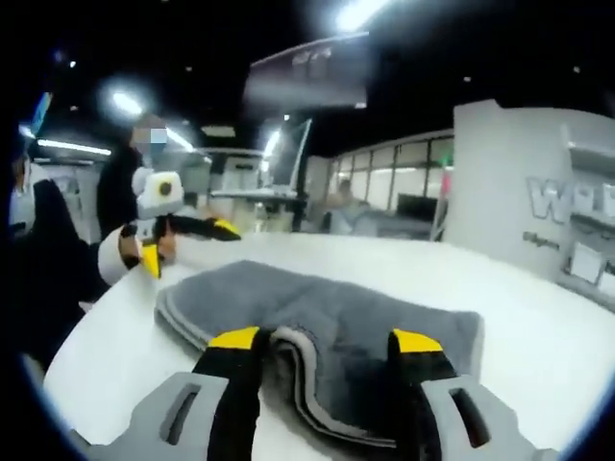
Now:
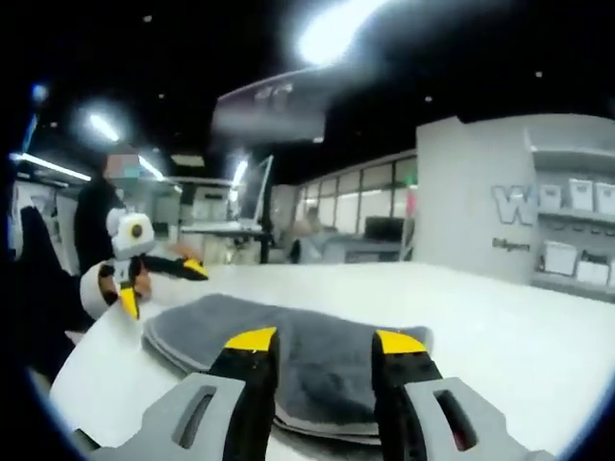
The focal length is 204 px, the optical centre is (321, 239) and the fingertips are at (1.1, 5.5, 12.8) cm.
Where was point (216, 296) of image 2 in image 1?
[245, 263]
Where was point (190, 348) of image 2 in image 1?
[208, 320]
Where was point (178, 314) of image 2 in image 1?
[199, 283]
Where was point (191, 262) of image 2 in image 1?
[223, 222]
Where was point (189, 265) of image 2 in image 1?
[221, 224]
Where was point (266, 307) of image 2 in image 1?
[297, 277]
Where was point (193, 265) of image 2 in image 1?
[225, 224]
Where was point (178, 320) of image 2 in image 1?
[198, 289]
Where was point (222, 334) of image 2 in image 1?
[248, 304]
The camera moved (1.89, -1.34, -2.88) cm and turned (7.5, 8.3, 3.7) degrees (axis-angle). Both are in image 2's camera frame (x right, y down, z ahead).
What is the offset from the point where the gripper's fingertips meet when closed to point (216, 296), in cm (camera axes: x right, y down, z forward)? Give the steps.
Same point in image 1: (245, 263)
Lens distortion: too large to triangulate
Depth by eye ≈ 30.1 cm
Right of the camera ≈ -17.5 cm
Down from the camera ≈ 9.6 cm
From the fingertips = (right, down, depth) − fingertips = (-17.5, 9.6, 30.1) − (1.1, 5.5, 12.8) = (-18.6, 4.1, 17.3) cm
Between the fingers? no
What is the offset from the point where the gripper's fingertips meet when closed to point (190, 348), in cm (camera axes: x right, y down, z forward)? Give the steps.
Same point in image 1: (208, 320)
Lens distortion: too large to triangulate
Depth by eye ≈ 15.4 cm
Right of the camera ≈ -13.3 cm
Down from the camera ≈ 11.1 cm
From the fingertips = (right, down, depth) − fingertips = (-13.3, 11.1, 15.4) − (1.1, 5.5, 12.8) = (-14.4, 5.6, 2.6) cm
Between the fingers? no
